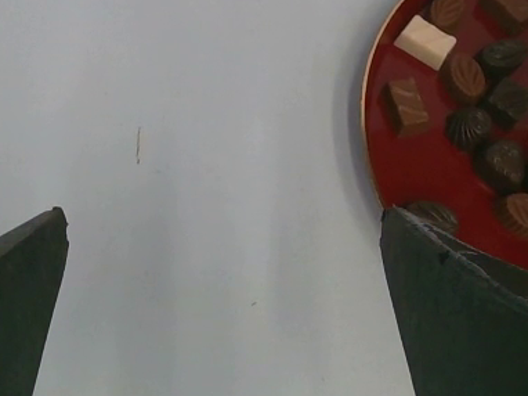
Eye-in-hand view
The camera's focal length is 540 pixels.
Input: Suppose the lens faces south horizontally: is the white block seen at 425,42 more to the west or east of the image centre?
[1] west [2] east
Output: 1
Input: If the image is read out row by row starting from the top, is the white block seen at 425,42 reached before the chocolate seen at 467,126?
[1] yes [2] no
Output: 1
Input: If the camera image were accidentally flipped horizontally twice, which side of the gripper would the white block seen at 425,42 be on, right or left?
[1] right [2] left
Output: 1
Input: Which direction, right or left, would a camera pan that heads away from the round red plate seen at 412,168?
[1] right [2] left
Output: 2
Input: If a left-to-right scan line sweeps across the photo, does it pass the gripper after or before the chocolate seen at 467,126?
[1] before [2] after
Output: 1
